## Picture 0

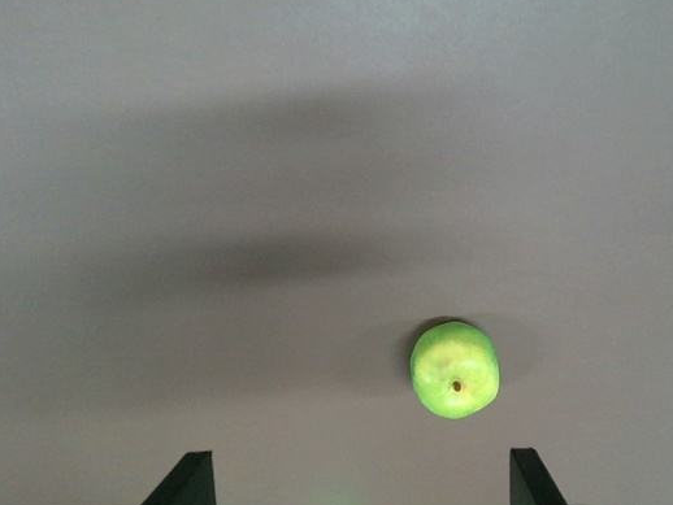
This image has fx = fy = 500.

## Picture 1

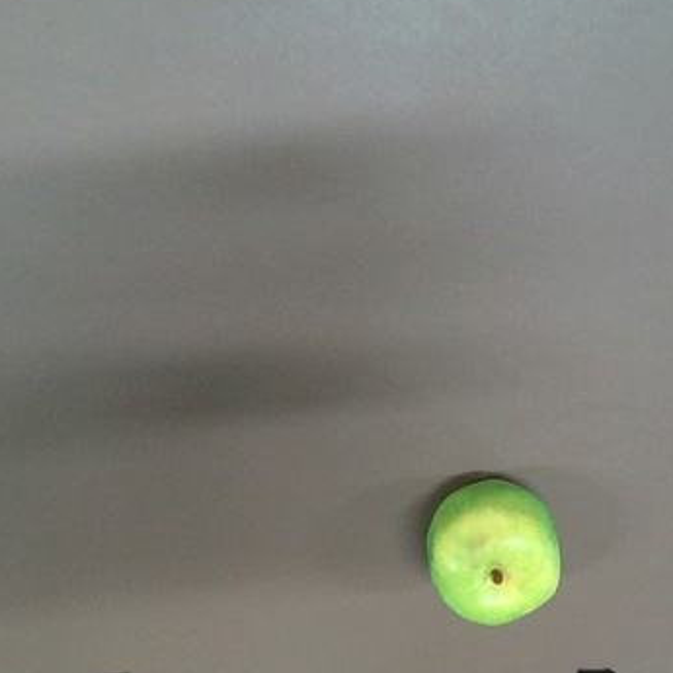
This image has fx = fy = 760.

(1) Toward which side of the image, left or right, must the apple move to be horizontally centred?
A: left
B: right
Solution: A
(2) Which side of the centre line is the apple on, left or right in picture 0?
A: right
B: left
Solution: A
